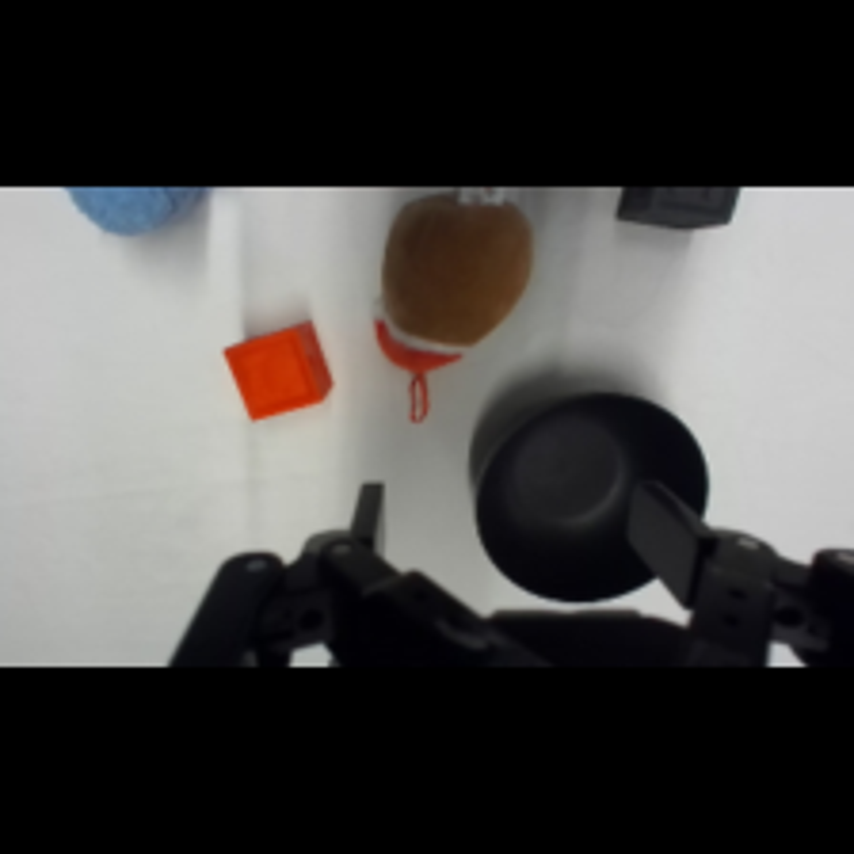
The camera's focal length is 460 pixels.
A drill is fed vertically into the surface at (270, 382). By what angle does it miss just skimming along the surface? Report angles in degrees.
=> 87
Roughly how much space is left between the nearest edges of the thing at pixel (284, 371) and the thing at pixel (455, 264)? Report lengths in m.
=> 0.042
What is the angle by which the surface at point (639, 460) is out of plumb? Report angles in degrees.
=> 40
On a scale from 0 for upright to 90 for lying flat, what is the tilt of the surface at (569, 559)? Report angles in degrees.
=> 26
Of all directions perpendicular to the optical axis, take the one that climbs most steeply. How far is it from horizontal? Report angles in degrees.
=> 17
